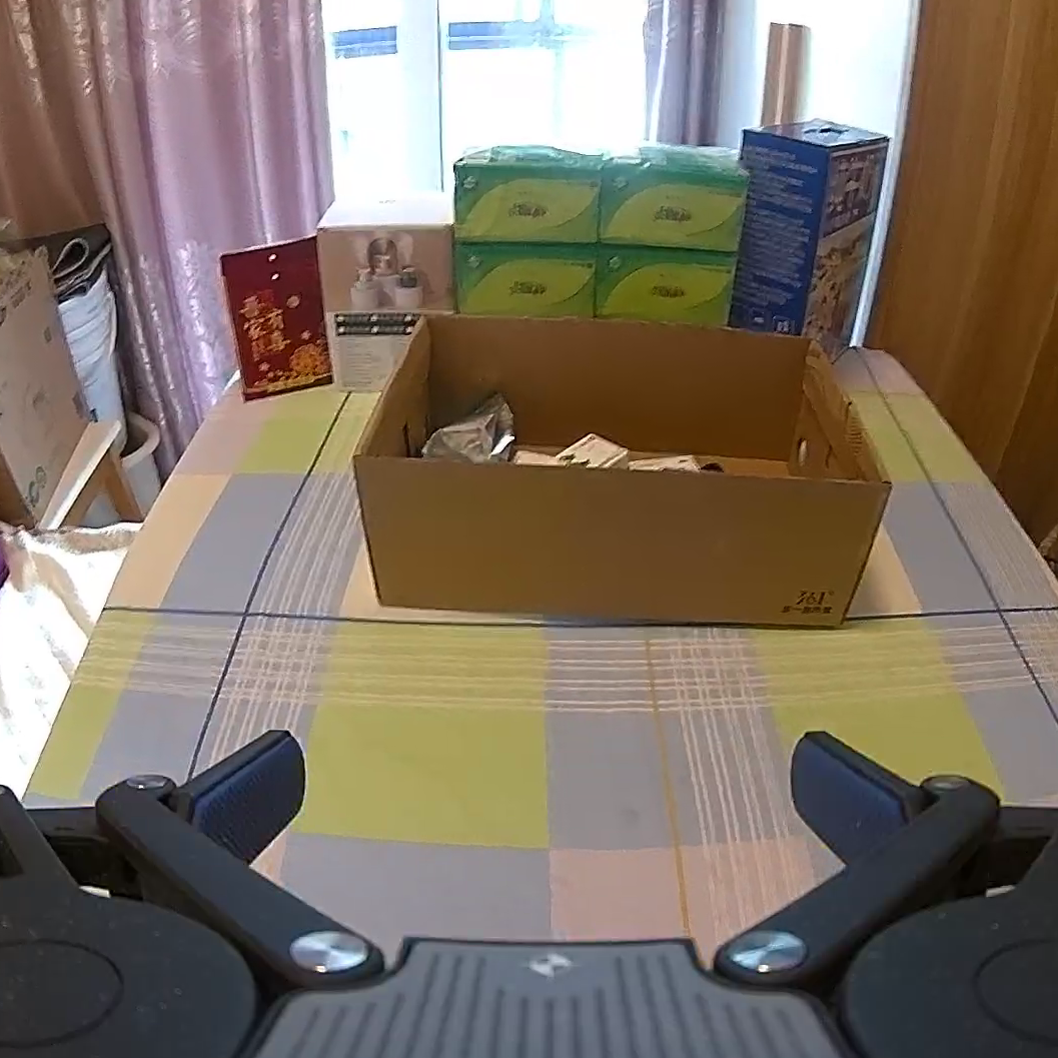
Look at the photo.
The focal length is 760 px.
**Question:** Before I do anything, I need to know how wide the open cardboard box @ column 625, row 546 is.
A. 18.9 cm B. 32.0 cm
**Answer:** B

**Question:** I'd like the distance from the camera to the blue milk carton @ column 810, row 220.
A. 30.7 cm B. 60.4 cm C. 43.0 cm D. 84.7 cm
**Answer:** B

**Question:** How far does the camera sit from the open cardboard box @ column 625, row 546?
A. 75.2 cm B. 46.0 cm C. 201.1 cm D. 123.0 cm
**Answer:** B

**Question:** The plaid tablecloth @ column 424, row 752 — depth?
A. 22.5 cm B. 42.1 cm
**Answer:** B

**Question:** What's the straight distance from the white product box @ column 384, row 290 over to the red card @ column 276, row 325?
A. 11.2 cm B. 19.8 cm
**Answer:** A

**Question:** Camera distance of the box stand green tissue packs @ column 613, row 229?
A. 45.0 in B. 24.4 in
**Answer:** B

